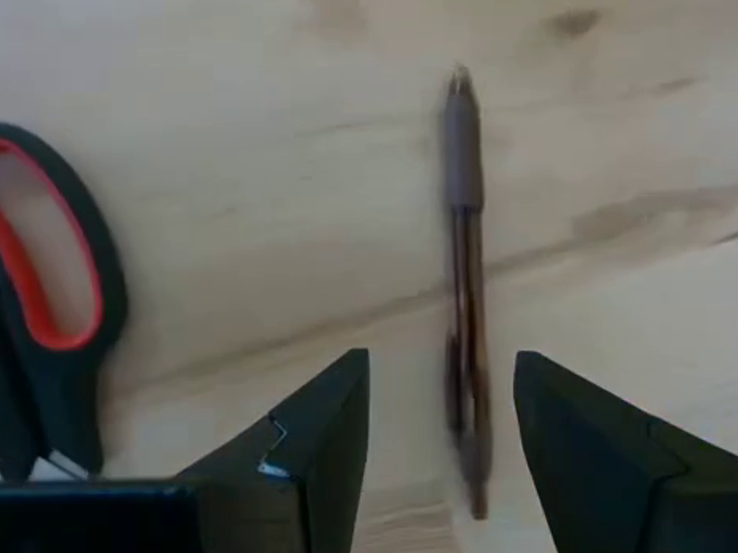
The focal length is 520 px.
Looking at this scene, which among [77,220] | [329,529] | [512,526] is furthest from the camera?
[512,526]

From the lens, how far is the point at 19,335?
148 millimetres

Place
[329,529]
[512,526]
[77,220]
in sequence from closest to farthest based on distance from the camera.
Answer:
1. [329,529]
2. [77,220]
3. [512,526]

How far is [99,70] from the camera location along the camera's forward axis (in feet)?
0.514

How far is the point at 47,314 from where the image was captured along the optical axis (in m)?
0.152

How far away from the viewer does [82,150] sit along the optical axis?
0.515ft

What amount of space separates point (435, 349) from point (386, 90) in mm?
84

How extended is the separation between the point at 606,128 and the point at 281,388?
0.443ft

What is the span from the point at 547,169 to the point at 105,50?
0.140 metres

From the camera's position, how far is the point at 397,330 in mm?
164

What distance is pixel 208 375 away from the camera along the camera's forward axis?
161 mm

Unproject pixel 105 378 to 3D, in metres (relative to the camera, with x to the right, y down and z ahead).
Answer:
(-0.079, 0.031, 0.159)

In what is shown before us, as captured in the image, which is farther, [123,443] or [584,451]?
[123,443]

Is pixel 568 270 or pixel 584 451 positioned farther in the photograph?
pixel 568 270

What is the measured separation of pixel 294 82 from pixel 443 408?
0.113 m

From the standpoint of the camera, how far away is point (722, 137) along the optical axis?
0.556ft

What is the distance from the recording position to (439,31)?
163mm

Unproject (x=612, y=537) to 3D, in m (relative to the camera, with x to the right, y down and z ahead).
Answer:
(0.032, 0.034, 0.066)

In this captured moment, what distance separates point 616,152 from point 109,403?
0.180 meters

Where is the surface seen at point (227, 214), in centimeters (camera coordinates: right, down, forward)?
(-4.3, -1.9, 16.0)

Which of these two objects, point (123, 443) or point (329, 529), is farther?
point (123, 443)

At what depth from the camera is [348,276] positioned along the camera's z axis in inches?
6.41
